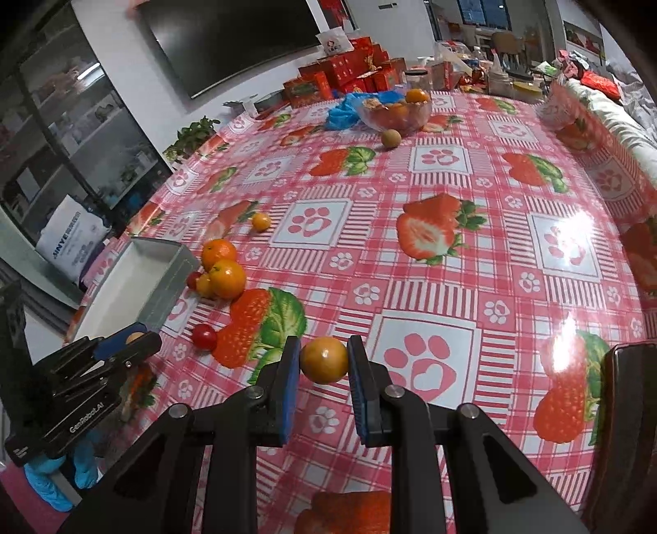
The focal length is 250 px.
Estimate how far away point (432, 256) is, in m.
0.18
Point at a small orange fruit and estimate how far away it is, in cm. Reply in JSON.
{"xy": [226, 275], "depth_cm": 20.7}
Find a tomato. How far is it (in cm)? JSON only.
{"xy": [204, 338], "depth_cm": 19.3}
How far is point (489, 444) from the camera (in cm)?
4.7
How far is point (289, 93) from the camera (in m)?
1.70
